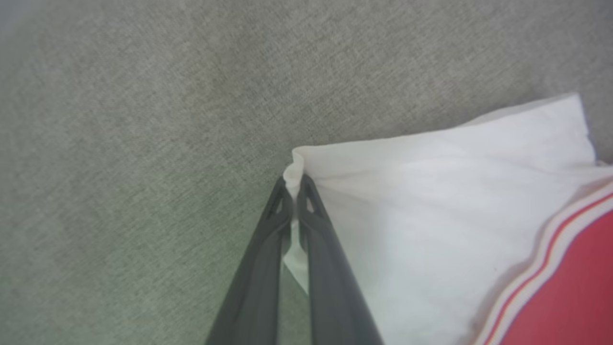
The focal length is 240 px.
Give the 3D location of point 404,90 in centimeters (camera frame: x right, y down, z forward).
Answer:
(3.5, -2.7, 8.3)

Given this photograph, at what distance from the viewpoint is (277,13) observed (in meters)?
0.077

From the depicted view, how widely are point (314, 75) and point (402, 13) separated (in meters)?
0.037

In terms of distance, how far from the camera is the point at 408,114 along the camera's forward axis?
85 millimetres

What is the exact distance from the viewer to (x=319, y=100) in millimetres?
82

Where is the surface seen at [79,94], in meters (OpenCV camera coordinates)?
(-0.082, -0.026, 0.080)

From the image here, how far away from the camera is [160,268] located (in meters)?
0.092

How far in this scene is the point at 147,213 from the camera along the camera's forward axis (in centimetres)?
8.8

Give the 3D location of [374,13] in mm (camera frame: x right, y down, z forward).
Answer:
(23, -52, 78)

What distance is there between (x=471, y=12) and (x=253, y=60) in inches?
3.08

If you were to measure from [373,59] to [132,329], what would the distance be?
14.8cm

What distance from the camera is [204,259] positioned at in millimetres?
92

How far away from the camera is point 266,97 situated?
82 millimetres

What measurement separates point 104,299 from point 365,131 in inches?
5.05

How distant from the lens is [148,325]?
9.7 cm

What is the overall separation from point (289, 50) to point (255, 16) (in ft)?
0.052

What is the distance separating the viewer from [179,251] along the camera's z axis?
0.091m

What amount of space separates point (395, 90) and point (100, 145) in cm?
10.9
